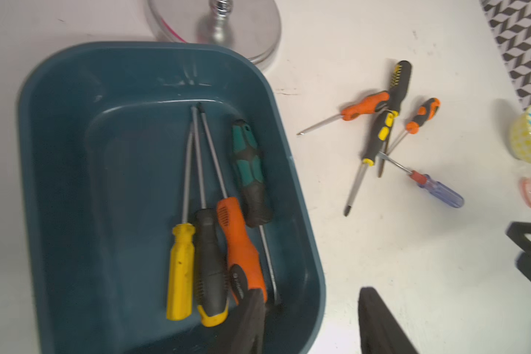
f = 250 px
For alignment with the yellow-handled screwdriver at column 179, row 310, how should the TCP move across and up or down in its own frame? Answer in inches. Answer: left: 3.6 and down: 3.9
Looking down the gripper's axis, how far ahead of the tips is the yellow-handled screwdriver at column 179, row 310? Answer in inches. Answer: 2.2
